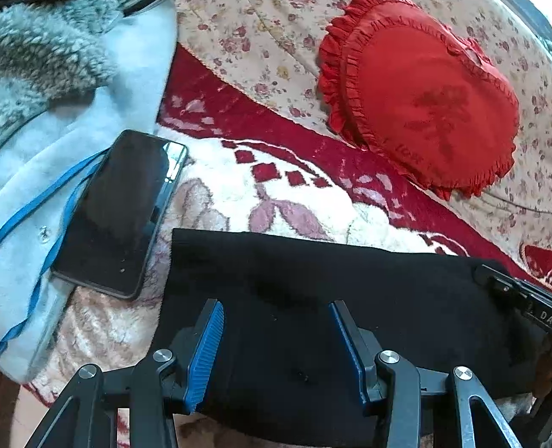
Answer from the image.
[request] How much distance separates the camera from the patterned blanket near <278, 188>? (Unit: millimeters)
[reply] 252 mm, roughly.
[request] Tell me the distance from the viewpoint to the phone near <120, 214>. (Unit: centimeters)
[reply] Roughly 18.1 cm from the viewpoint.
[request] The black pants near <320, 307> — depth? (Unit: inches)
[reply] Looks like 6.2 in.
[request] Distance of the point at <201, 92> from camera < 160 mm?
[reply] no
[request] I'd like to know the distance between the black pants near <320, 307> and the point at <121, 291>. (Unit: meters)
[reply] Roughly 0.135 m in a straight line.
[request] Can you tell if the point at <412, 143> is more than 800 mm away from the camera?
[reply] no
